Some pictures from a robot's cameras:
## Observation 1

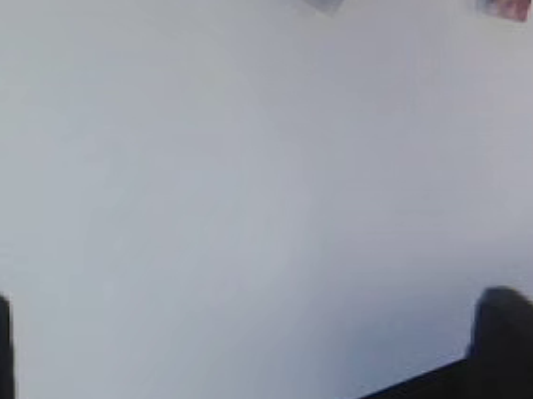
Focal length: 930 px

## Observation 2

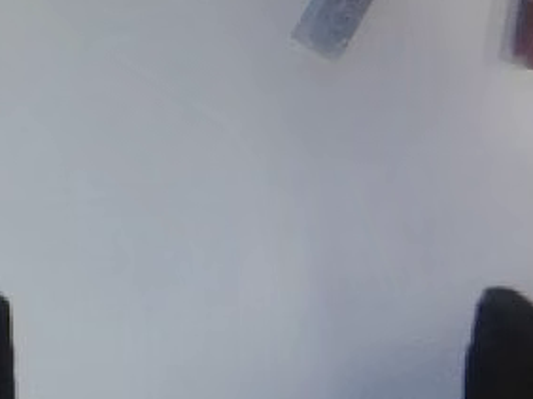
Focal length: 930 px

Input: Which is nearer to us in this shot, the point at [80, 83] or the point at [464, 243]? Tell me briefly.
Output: the point at [80, 83]
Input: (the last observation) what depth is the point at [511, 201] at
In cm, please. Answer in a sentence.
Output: The point at [511, 201] sits about 36.0cm away.
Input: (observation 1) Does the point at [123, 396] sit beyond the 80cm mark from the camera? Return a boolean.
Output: False
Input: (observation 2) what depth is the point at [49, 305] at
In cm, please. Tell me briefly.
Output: 31.6cm or so.
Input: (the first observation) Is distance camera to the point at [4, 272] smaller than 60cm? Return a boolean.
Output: True
